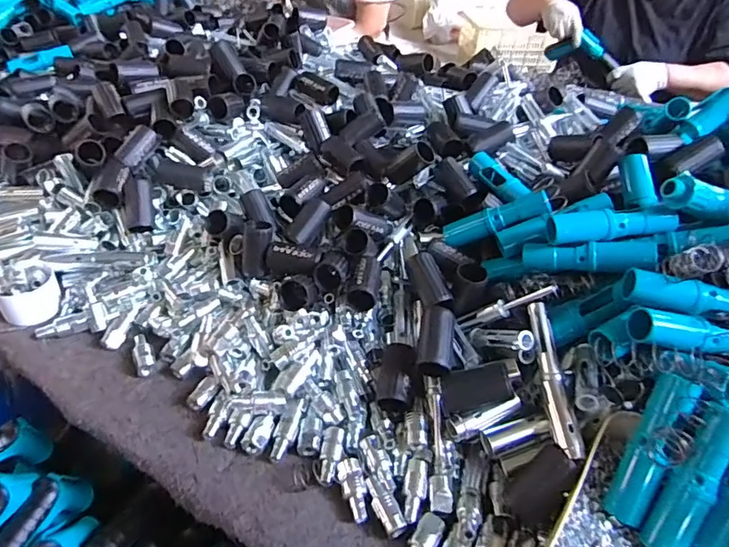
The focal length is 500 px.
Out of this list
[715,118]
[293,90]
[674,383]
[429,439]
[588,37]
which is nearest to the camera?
[674,383]

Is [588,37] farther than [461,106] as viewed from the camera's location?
Yes

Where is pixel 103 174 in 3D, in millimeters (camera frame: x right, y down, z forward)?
(-335, -127, 636)

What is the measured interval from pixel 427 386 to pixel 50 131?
0.633m

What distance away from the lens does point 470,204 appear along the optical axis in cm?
60.9

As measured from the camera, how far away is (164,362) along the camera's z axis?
1.794 ft

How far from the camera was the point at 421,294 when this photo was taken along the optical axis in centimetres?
54.1

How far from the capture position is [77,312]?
0.579 m

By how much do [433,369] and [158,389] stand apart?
0.286 m

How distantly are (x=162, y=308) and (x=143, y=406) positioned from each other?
0.420 ft

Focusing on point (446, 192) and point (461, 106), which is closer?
point (446, 192)

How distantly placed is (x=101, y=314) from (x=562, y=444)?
1.636 ft

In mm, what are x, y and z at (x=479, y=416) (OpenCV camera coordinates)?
(104, 130, 461)

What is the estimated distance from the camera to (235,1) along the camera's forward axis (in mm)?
1170

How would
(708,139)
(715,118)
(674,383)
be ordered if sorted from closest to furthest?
(674,383)
(708,139)
(715,118)

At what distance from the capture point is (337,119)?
71.5cm

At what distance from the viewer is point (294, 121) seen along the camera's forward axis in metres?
0.732

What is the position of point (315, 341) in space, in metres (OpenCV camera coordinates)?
(-0.053, 0.072, 0.535)

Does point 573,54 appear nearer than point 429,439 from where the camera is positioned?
No

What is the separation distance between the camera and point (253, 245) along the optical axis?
579 millimetres

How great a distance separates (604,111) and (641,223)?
367 mm

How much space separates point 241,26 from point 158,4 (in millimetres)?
242

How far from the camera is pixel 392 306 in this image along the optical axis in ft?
1.906
